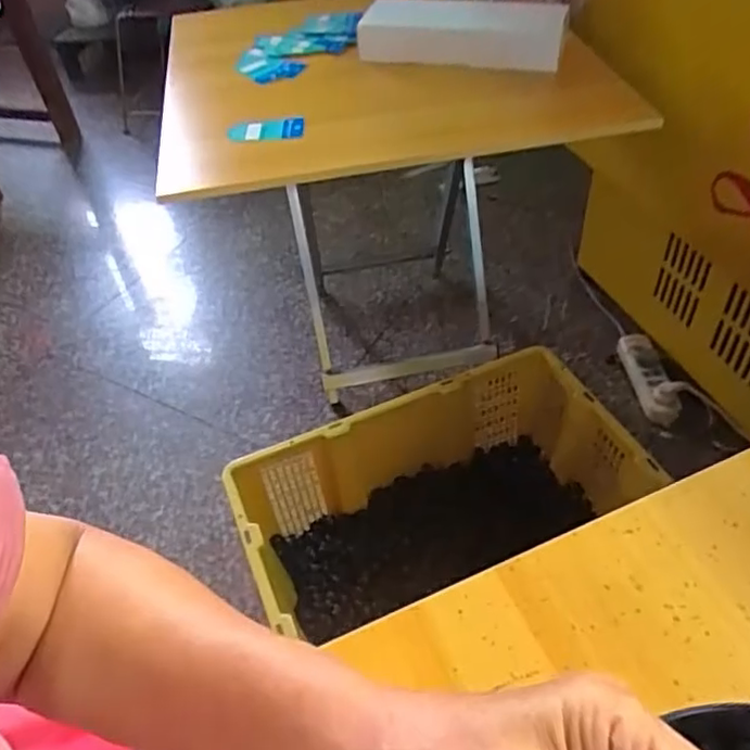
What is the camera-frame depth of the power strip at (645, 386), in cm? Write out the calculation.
Opposite edges: (627, 334), (669, 427)
Actual size parallel to the image plane ≈ 18.2 cm
Apparent size = sqrt((669 - 627)^2 + (427 - 334)^2) = 102 px
Focal length ≈ 660 px
Distance = focal length * actual size / apparent size = 660 * 18.2 / 102 = 117.8 cm
